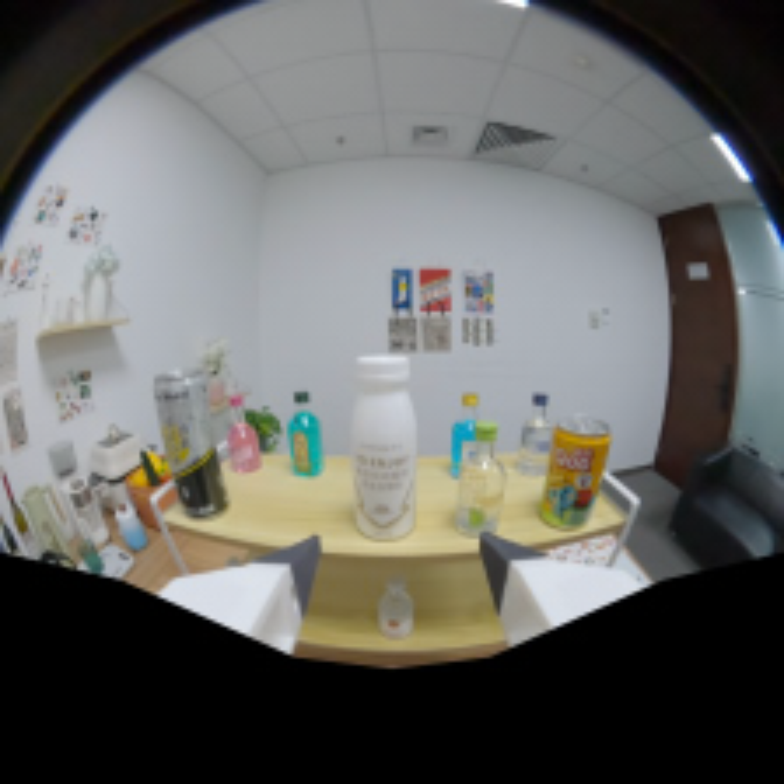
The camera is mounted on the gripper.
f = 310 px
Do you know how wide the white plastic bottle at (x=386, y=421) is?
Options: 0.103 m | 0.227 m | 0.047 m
0.047 m
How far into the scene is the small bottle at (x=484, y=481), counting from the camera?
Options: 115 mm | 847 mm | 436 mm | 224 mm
224 mm
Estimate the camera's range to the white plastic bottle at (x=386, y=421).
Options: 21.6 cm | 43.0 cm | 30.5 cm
21.6 cm
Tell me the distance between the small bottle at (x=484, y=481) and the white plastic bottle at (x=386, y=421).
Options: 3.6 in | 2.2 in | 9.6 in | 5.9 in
3.6 in
